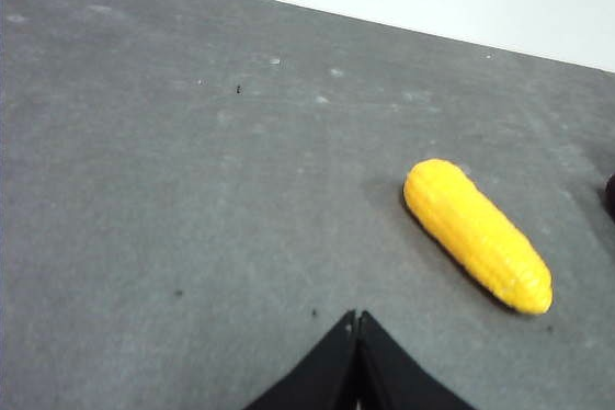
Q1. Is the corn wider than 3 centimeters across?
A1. yes

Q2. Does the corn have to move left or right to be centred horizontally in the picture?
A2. left

